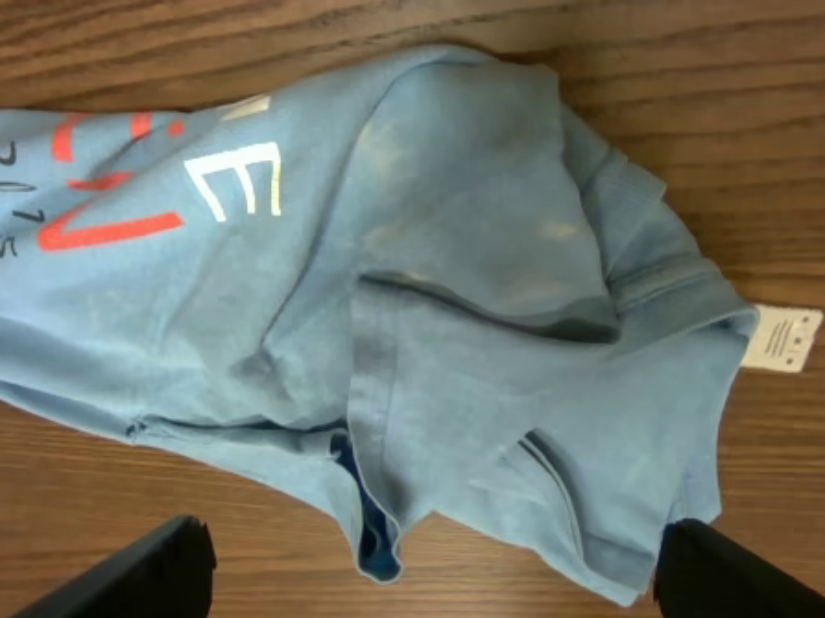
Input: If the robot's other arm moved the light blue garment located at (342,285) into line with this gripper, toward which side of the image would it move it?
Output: Right
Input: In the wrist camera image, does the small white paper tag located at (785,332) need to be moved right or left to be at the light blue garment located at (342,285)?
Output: Left
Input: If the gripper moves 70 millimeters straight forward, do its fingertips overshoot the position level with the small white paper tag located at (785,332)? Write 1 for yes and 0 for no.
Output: 0
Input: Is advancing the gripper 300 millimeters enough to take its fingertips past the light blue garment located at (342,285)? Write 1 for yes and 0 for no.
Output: 1
